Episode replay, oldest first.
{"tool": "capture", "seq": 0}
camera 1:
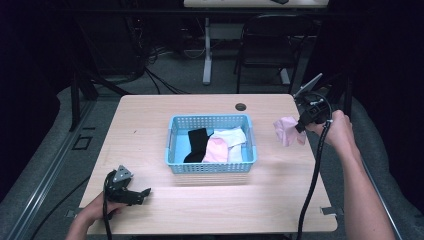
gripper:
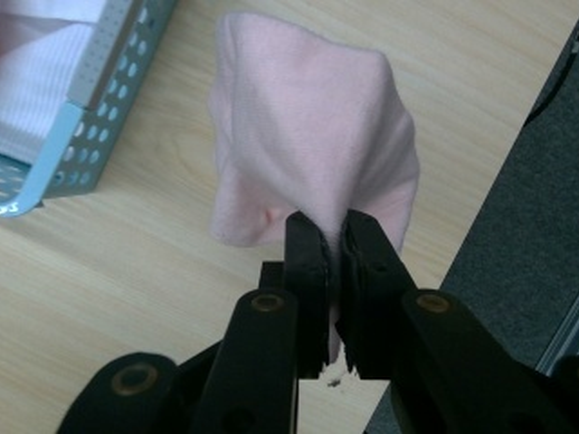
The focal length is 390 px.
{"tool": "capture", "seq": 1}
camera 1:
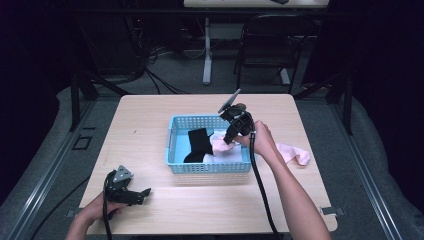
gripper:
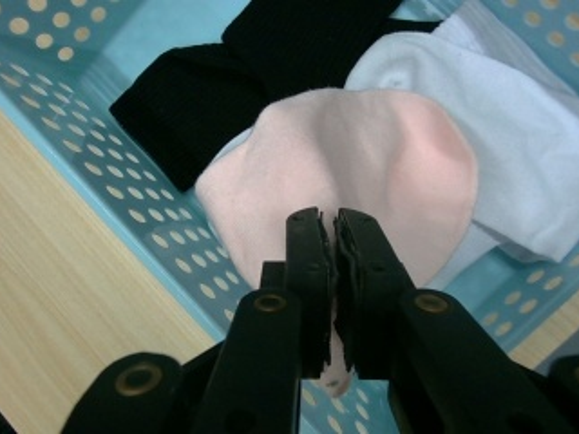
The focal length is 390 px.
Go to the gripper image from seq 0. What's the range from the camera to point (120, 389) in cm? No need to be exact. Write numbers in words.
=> Five centimetres.
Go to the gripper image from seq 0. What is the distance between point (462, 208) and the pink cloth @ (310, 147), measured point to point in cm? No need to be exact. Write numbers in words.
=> Twenty-two centimetres.
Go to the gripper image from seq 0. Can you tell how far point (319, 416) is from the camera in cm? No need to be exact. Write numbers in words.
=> Twenty-nine centimetres.
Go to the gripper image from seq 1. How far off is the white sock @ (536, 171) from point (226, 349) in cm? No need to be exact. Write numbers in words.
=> Eighteen centimetres.
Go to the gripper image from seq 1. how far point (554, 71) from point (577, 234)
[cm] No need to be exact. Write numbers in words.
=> Nine centimetres.
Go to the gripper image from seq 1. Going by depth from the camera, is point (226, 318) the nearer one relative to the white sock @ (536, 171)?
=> Yes.
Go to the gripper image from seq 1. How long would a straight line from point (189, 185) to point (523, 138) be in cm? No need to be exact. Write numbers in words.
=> Eighteen centimetres.
